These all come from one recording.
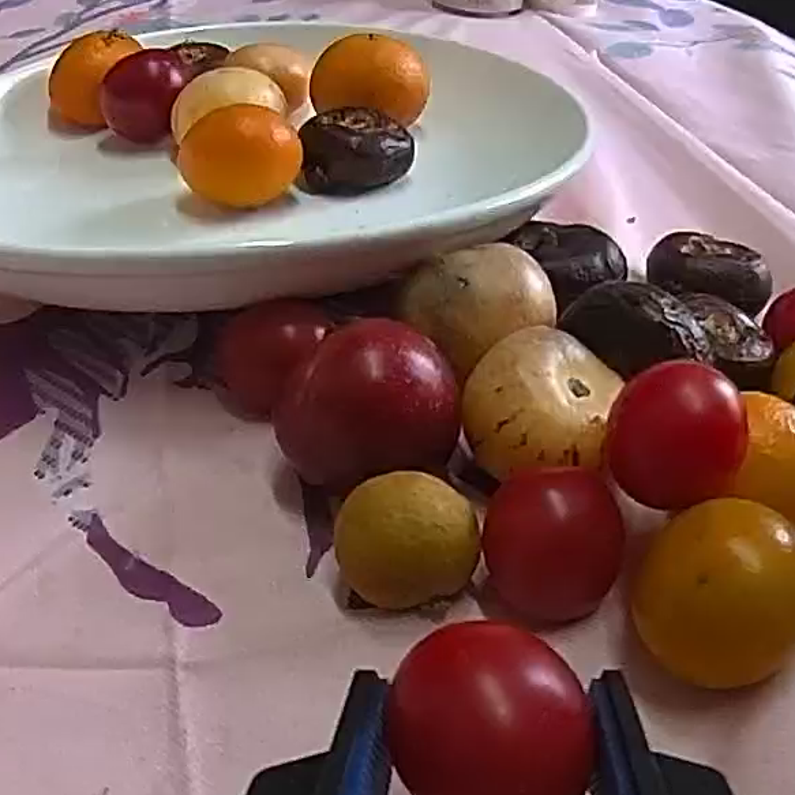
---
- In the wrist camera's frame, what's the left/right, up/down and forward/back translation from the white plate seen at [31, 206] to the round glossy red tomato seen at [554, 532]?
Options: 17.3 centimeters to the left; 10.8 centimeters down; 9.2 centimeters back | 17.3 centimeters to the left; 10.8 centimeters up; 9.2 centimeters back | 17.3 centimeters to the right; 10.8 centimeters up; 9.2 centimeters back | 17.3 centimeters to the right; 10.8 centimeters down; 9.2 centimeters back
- 17.3 centimeters to the right; 10.8 centimeters down; 9.2 centimeters back
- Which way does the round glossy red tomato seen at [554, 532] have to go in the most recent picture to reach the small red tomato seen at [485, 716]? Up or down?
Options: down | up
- down
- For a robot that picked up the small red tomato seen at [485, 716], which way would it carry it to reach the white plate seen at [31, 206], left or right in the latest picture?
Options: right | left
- left
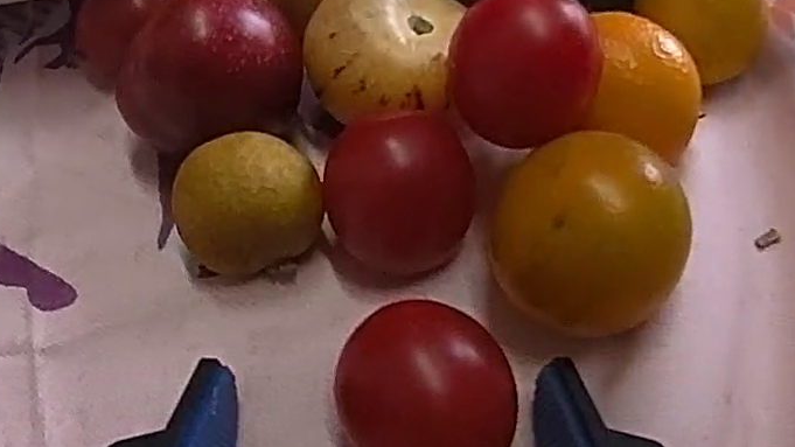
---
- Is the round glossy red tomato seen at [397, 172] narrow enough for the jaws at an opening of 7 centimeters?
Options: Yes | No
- Yes
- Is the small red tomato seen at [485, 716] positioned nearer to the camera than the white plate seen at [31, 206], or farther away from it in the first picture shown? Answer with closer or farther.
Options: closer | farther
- closer
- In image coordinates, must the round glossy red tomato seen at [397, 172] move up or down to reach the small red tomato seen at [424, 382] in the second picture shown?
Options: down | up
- down
